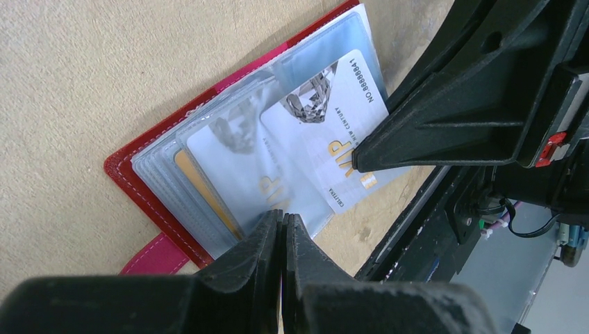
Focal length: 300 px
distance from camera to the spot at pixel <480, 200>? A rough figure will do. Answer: 33 centimetres
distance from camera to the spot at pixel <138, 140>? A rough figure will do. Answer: 12 centimetres
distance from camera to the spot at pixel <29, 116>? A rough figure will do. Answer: 10 centimetres
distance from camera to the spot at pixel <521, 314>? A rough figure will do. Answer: 62 centimetres
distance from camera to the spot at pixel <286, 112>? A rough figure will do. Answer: 14 centimetres
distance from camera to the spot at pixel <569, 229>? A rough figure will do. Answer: 66 centimetres
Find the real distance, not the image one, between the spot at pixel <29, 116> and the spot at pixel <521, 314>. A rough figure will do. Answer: 83 centimetres
